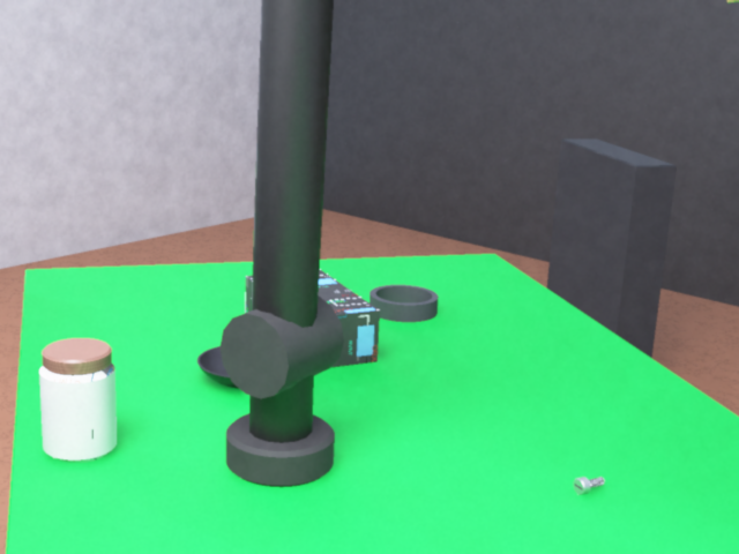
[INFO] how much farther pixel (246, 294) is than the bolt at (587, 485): 15.3 inches
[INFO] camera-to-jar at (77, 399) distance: 36.7 inches
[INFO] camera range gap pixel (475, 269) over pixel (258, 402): 28.0 inches
